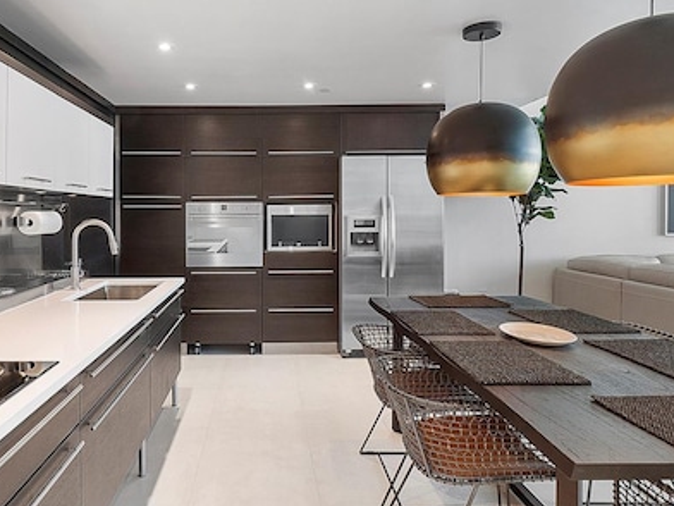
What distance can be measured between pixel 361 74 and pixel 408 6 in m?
1.35

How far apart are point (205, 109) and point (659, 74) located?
4281 mm

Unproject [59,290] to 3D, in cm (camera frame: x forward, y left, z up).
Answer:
(312, 181, -24)

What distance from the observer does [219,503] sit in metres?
2.49

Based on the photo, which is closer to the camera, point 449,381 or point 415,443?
point 415,443

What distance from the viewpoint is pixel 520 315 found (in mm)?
3058

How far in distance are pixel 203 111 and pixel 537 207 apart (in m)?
3.69

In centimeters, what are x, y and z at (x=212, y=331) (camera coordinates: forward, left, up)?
(512, 129, -80)

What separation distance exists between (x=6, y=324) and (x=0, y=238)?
786mm

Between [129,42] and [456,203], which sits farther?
[456,203]

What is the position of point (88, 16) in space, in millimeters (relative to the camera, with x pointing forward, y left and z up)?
(2550, 1347, 1283)

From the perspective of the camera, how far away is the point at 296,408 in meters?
3.79

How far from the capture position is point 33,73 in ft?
8.01

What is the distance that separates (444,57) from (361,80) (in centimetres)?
76

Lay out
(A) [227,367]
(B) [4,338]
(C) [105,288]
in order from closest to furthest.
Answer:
(B) [4,338] < (C) [105,288] < (A) [227,367]

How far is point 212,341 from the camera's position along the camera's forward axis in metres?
5.13

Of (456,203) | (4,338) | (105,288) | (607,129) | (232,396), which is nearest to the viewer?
(607,129)

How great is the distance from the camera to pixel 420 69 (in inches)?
156

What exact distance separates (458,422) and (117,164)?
13.4 feet

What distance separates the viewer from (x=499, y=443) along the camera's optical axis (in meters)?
2.15

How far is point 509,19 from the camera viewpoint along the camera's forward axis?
118 inches

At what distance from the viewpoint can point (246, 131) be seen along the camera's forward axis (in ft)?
16.5

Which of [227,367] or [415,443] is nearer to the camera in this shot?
[415,443]
